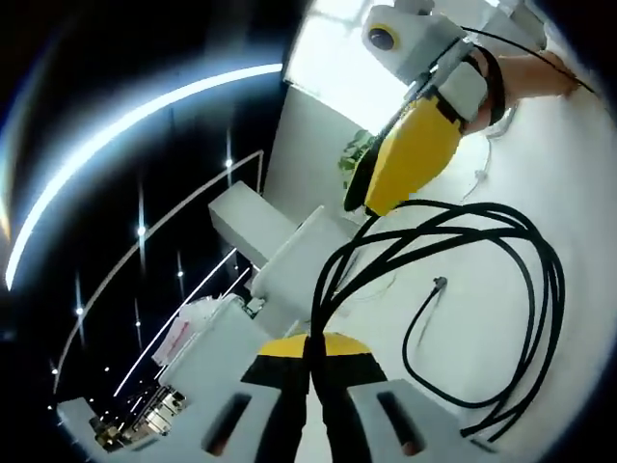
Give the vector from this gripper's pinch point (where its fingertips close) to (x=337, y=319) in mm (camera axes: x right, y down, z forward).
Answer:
(58, 160, 349)

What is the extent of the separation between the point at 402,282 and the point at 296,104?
305.7cm

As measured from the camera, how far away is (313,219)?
0.759 meters

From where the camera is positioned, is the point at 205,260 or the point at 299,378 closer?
the point at 299,378

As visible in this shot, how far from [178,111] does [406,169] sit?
8.256ft

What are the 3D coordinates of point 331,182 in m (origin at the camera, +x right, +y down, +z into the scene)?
(0.257, -0.859, 3.265)

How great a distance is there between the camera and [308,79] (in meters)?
2.190

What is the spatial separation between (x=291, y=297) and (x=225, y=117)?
2616 mm

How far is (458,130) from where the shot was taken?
0.068 m

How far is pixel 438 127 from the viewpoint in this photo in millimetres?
70

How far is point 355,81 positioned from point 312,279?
2.403 m

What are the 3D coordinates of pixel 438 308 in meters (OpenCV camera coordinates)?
(0.144, 0.086, 0.196)

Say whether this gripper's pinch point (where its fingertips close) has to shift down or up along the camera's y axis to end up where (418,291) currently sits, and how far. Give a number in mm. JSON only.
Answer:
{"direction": "down", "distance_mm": 31}

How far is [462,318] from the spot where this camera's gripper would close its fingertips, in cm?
15.3

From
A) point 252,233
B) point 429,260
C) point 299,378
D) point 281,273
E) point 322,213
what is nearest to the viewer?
point 299,378

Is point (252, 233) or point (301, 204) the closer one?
point (252, 233)

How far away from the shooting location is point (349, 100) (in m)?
2.143

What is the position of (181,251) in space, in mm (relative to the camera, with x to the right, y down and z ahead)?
(-2605, 315, 3336)

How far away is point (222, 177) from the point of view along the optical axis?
2904mm

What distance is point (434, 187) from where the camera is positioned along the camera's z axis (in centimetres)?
48.3

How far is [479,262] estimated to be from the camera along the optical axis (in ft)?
0.569

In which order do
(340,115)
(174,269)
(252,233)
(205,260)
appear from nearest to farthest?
(340,115)
(252,233)
(174,269)
(205,260)

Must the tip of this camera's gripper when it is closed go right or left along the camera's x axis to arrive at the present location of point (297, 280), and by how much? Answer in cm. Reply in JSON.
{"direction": "left", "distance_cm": 5.7}

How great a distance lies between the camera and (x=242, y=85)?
1.951 m

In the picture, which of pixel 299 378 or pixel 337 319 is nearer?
pixel 299 378

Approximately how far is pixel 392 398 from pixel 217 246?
493.8 centimetres

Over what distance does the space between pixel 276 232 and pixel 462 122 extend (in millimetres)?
3033
